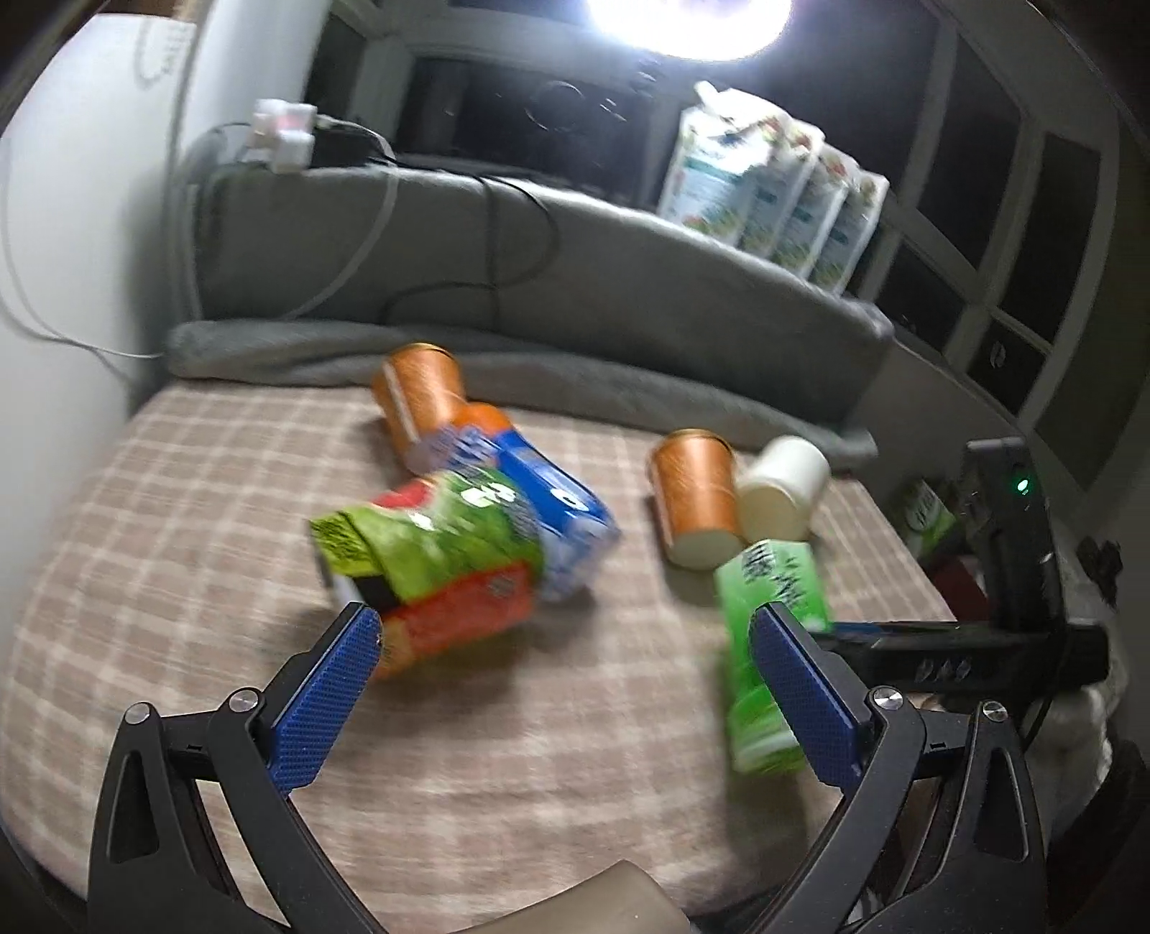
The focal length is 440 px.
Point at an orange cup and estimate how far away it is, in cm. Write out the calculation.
Pixel: (692, 462)
Edges: (655, 504), (734, 496)
Span in pixels = √((734 - 655)² + (504 - 496)²) = 79 px
Physical span ≈ 5.6 cm
Distance = focal length × physical span / span in pixels = 440 × 5.6 / 79 = 31.2 cm
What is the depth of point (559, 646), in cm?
23.0
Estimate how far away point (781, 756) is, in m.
0.152
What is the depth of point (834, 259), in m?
0.491
